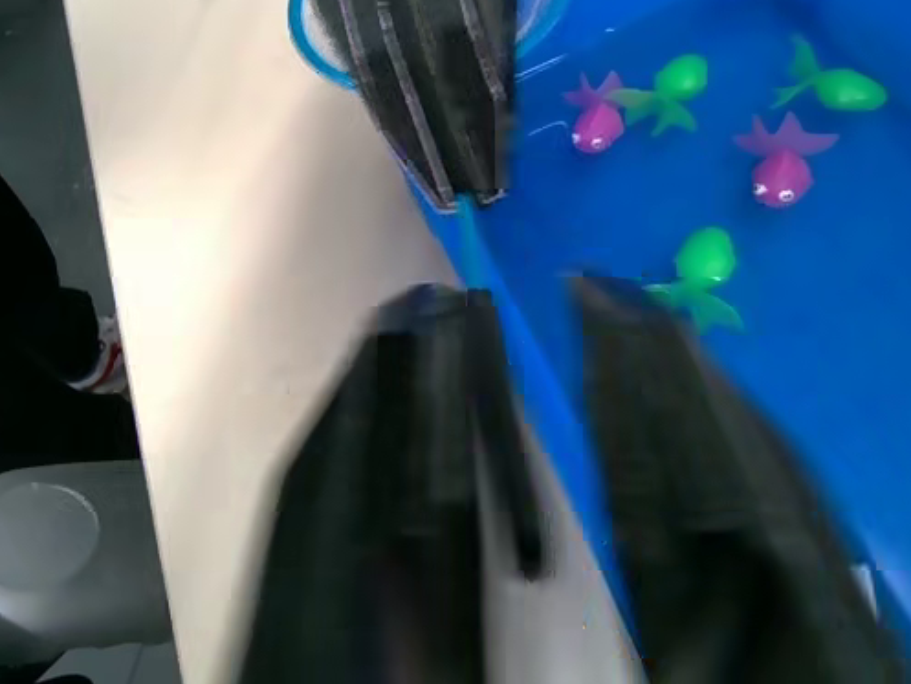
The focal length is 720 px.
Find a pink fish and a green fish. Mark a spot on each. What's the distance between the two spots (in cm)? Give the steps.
Pink fish: pixel (781, 178), depth ≈ 23.8 cm
Green fish: pixel (845, 90), depth ≈ 25.5 cm
Difference across the image ≈ 4.5 cm
Depth difference = 25.5 − 23.8 = 1.7 cm
Distance = √(difference across the image² + depth difference²) = √(4.5² + 1.7²) = 4.8 cm
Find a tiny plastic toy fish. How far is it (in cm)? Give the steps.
Location: (704, 261)
Opposite edges: (647, 285), (727, 278)
Size in pixels = √((727 − 647)² + (285 − 278)²) = 80 px
True size ≈ 2.5 cm
Distance from the camera = focal length × true size / size in pixels = 720 × 2.5 / 80 = 22.5 cm
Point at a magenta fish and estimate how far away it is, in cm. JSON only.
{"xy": [598, 127], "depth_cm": 26.5}
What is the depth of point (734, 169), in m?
0.25
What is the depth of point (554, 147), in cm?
27.3
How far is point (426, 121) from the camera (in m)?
0.11
